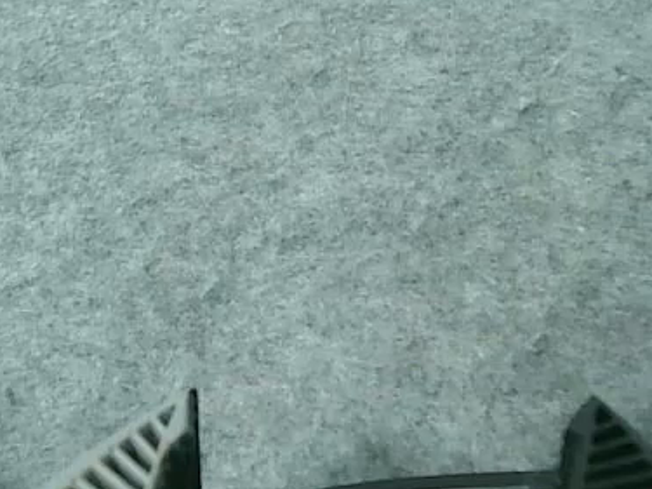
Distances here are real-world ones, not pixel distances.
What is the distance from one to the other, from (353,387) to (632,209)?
9.3cm

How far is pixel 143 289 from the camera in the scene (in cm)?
22.8

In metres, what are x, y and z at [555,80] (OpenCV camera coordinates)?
(0.073, -0.052, 0.258)

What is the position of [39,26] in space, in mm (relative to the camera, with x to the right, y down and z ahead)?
(-115, -87, 312)

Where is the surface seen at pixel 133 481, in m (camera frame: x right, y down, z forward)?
(-0.025, 0.030, 0.099)

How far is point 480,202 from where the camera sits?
232 mm

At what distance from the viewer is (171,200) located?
0.810 ft

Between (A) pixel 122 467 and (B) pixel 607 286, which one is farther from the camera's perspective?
(B) pixel 607 286

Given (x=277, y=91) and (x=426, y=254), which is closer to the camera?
(x=426, y=254)

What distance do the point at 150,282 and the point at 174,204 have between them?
0.03 meters

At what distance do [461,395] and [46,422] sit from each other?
111mm

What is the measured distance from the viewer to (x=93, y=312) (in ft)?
0.74

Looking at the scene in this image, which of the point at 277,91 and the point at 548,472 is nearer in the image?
the point at 548,472

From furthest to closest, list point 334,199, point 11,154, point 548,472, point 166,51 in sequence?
point 166,51
point 11,154
point 334,199
point 548,472

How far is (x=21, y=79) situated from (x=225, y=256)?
0.408 ft

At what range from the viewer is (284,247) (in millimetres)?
231

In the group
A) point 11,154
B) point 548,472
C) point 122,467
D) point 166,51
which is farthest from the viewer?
point 166,51

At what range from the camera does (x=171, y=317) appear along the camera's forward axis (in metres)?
0.22

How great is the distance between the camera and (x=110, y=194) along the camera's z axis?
253 mm

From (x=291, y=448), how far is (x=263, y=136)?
10.9 cm

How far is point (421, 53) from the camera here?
27.4 cm

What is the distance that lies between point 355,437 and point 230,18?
0.570ft

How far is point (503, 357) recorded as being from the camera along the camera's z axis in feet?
0.66
